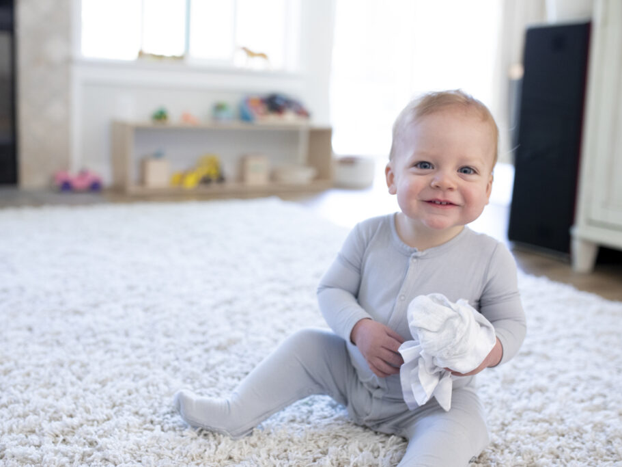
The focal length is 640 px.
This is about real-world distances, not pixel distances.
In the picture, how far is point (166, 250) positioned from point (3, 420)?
1150 millimetres

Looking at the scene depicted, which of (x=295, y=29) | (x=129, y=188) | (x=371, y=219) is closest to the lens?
(x=371, y=219)

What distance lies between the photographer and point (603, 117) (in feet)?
6.46

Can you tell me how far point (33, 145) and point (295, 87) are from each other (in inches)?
63.5

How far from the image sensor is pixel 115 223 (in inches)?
96.8

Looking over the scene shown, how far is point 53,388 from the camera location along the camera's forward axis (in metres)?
1.07

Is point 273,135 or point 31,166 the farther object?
point 273,135

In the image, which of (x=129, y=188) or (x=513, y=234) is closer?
(x=513, y=234)

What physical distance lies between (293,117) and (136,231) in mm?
1757

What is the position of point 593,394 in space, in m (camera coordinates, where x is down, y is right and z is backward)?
(0.29, 0.51, -1.14)

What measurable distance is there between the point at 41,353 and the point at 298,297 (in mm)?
644

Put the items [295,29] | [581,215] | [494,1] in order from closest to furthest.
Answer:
1. [581,215]
2. [295,29]
3. [494,1]

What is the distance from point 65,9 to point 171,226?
1671 millimetres

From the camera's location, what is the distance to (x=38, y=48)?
337 centimetres

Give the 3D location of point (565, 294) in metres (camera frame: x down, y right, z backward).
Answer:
(0.17, 0.70, -1.77)

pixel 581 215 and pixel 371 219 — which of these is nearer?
pixel 371 219

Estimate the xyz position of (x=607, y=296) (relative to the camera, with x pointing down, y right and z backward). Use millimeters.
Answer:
(179, 842, -1813)

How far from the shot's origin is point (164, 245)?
2.16m

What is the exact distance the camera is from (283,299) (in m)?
1.61

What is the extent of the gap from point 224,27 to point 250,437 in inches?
132

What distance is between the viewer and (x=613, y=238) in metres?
1.96

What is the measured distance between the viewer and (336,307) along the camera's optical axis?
3.07ft

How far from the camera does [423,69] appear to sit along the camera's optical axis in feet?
16.2
